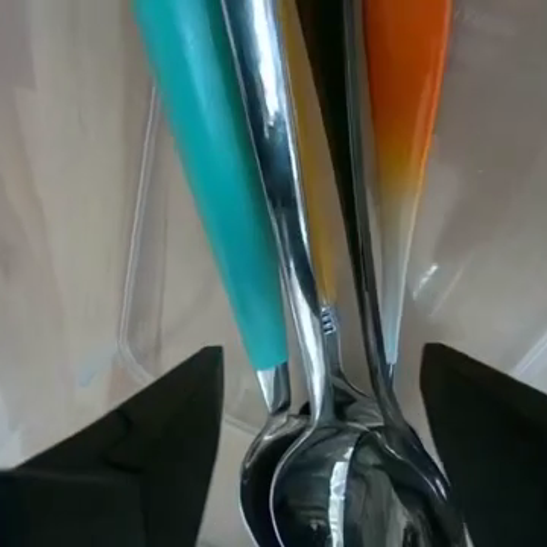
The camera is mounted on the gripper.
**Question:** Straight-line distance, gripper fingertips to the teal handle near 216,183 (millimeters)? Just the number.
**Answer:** 47

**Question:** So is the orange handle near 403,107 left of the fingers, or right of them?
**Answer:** right

